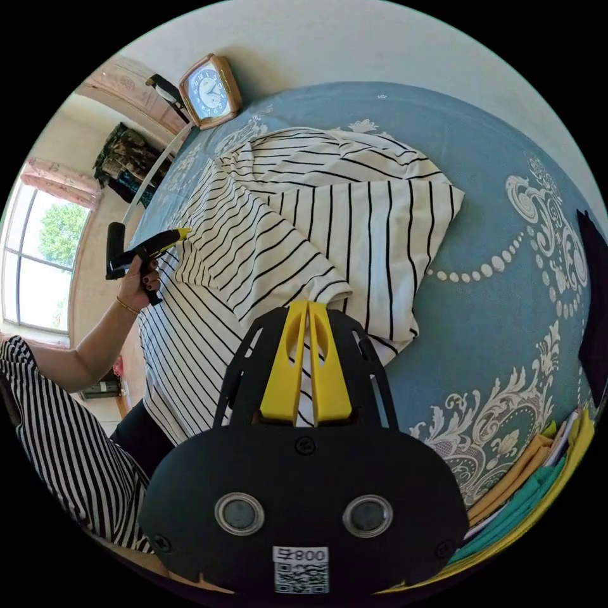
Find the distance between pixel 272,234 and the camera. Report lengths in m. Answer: 0.254
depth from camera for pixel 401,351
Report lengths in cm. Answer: 18.6
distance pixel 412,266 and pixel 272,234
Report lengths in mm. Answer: 199
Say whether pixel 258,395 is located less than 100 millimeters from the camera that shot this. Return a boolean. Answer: True
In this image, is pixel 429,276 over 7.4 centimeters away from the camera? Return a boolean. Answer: True
